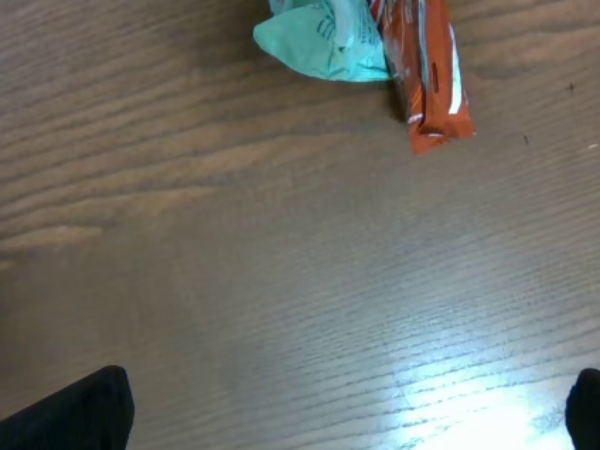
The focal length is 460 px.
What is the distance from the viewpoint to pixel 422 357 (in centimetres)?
26.6

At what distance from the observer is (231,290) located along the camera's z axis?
11.06 inches

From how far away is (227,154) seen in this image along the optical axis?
0.909ft

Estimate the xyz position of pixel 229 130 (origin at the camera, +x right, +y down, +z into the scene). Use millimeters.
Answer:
(-40, -55, 276)

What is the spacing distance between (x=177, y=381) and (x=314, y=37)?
0.21 meters

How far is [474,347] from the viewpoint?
10.27 inches

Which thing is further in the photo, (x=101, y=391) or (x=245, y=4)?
(x=245, y=4)

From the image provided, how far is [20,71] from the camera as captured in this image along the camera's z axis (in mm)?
294

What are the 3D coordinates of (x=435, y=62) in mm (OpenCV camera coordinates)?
(68, -81, 224)

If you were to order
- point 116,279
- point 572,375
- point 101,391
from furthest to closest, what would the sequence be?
point 116,279
point 572,375
point 101,391

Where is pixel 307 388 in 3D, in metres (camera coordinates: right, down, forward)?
(0.005, 0.099, 0.277)

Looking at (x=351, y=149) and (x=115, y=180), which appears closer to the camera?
(x=351, y=149)

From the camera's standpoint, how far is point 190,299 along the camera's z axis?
28.5cm

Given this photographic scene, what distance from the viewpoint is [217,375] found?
11.22 inches

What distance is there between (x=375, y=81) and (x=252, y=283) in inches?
5.46

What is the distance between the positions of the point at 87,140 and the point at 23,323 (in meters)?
0.12

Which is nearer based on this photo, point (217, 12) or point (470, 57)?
point (470, 57)

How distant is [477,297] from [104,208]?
0.754ft

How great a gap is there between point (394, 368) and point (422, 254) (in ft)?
0.23

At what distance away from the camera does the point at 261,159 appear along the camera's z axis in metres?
0.27

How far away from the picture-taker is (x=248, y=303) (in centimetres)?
28.0

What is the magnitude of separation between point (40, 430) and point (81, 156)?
0.802 feet

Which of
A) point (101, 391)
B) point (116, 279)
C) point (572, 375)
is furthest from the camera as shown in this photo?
point (116, 279)
